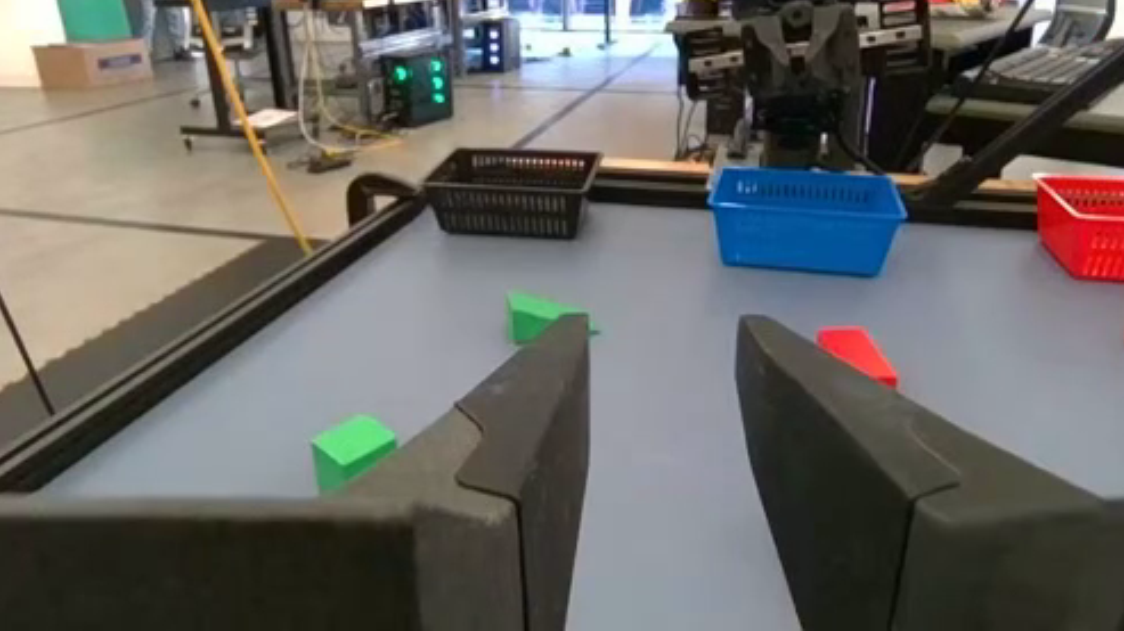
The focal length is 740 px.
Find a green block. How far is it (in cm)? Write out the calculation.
Pixel: (354, 445)
Edge pixels: (315, 471), (381, 426)
Size in pixels = sqrt((381 - 315)^2 + (471 - 426)^2) = 80 px
Real size ≈ 3.6 cm
Distance from the camera = focal length * real size / size in pixels = 740 * 3.6 / 80 = 33.3 cm
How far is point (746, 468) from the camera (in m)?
0.376
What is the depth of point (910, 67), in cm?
55.8
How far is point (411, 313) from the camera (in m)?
0.541
